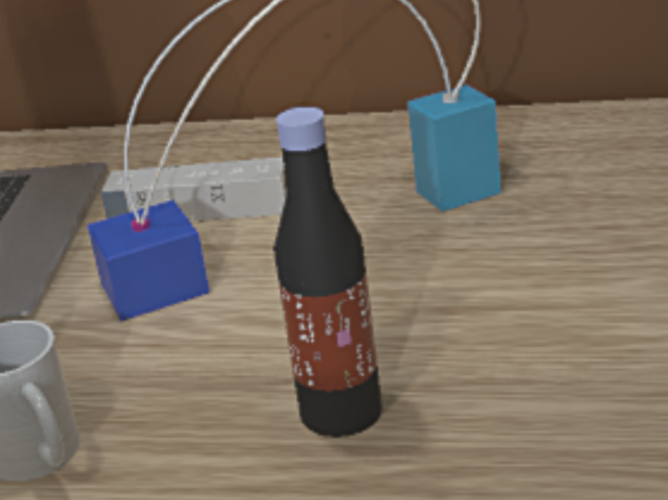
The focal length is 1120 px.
- Which of these two is further from the camera: the bottle at 324,288, the box at 204,190? Answer in a sentence.
- The box, it's more distant.
- What's the camera depth reading for the spot at pixel 96,151 (metres)? Round it. Answer in a sentence.
- The camera is 1.28 m from the spot at pixel 96,151.
- Measure the bottle at 324,288 to the mug at 17,400, straight line. Give it in metres. Round it. Tell me briefly.
- Around 0.22 m.
- Please report the distance between the lens and the mug at 17,400. Give it in metres. Round it. Answer in a sentence.
- That's 0.76 m.
- Which is nearer to us in this shot, the spot at pixel 547,338 or the spot at pixel 590,178? Answer in a sentence.
- The spot at pixel 547,338 is nearer the lens.
- If you measured straight from the box at 204,190 to the spot at pixel 547,338 with a ruler, what would you get (metres)? Round it. Answer in a sentence.
- They're about 0.38 m apart.
